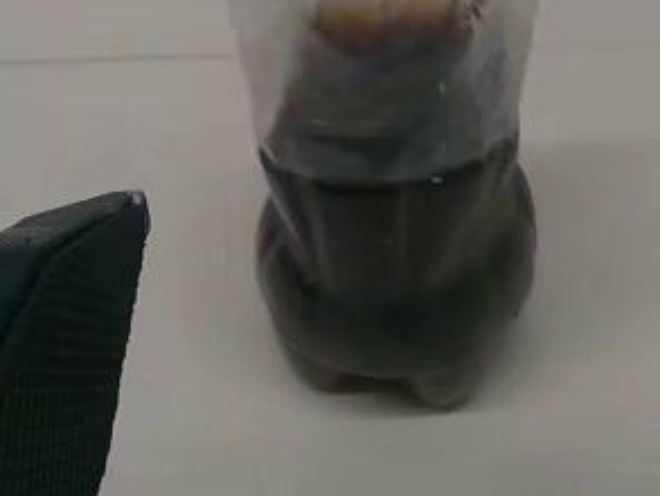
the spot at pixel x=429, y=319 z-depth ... 17cm
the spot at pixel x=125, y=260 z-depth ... 10cm
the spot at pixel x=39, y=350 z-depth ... 7cm
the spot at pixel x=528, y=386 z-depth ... 19cm
